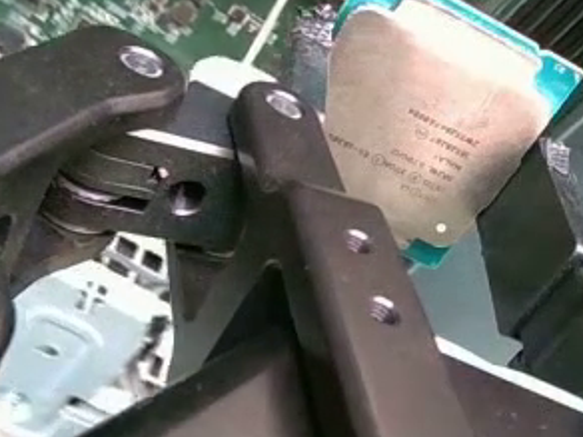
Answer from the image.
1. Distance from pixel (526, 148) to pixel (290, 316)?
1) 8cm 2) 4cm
1) 8cm
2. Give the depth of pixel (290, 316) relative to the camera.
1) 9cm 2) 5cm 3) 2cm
1) 9cm
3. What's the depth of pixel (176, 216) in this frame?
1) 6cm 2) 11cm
2) 11cm
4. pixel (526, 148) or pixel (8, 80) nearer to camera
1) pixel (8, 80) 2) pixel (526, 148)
1) pixel (8, 80)
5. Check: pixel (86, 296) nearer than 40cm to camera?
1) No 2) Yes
2) Yes
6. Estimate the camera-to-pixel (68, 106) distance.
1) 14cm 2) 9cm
2) 9cm
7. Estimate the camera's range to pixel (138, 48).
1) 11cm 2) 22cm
1) 11cm
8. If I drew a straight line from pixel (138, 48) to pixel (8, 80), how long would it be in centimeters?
2cm
